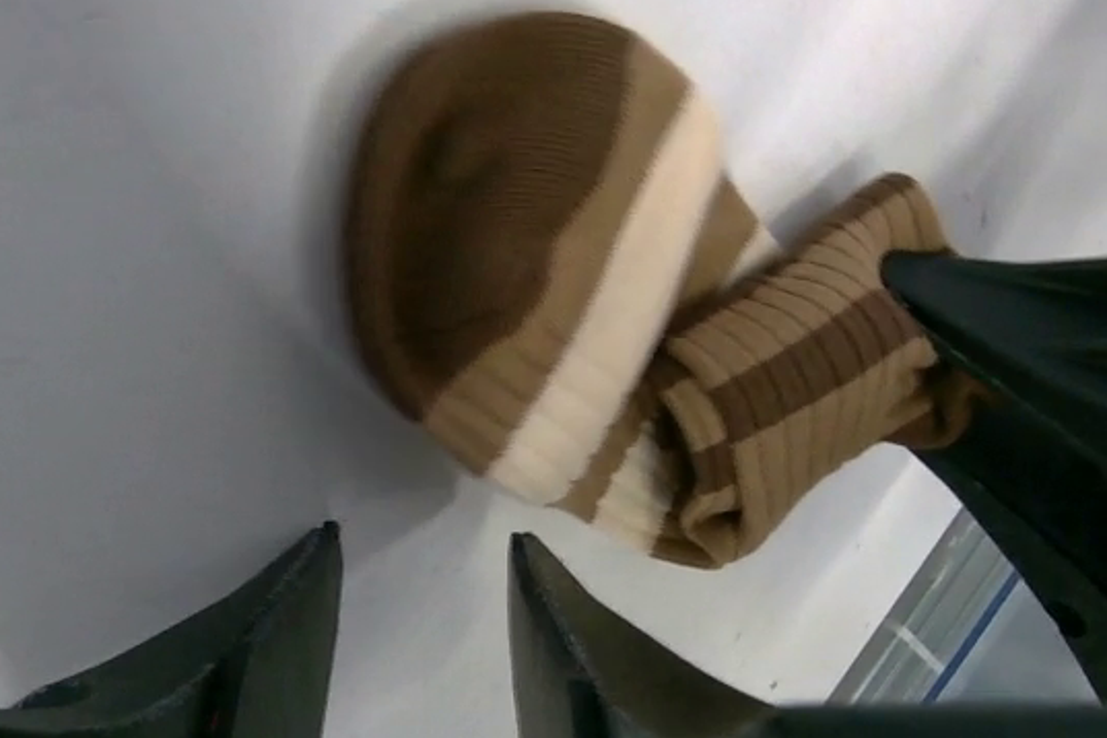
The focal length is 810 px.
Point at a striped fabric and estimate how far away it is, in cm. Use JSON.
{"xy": [553, 233], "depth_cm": 13.2}
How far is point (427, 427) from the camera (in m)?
0.135
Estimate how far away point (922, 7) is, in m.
0.186
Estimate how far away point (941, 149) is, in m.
0.211
